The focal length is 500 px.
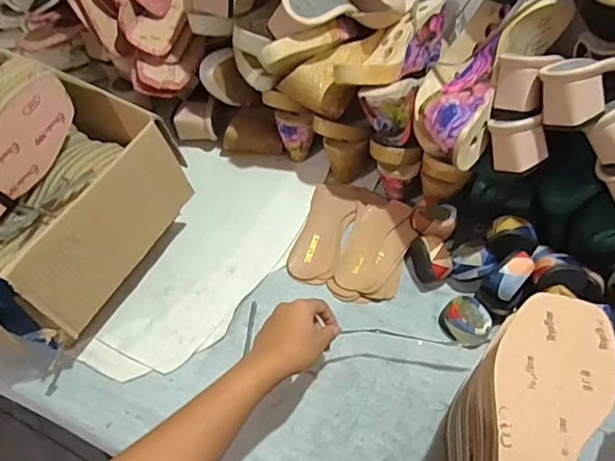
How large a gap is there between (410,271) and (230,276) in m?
0.245

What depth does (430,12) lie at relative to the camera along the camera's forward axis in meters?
0.673

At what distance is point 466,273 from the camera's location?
2.147 ft

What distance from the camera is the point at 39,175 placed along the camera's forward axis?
59.1 cm

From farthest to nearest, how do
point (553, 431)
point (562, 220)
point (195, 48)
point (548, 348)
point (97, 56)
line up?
point (97, 56) → point (195, 48) → point (562, 220) → point (548, 348) → point (553, 431)

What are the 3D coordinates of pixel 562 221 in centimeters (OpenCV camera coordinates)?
(34.0, -1.2, 65.5)

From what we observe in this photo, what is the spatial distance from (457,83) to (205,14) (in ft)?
1.112

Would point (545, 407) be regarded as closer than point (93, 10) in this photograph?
Yes

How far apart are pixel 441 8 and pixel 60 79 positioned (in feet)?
1.617

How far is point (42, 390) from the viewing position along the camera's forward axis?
0.574m

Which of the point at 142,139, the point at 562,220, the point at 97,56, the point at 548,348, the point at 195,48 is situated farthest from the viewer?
the point at 97,56

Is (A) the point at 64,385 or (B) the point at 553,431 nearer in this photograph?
(B) the point at 553,431

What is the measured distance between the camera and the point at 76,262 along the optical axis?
1.747ft

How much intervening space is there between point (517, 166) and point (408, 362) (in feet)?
0.882

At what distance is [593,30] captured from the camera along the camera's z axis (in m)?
0.557

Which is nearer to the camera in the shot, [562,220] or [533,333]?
[533,333]

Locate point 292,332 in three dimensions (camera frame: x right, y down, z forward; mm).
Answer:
(-15, 100, 489)

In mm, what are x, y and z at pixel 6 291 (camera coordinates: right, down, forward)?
(-288, 58, 490)

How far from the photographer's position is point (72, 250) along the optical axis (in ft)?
1.722

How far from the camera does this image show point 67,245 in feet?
1.697

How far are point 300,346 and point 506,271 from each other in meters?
0.280

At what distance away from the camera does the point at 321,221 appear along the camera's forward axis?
72.1 centimetres

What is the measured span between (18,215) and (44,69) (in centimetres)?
16.6
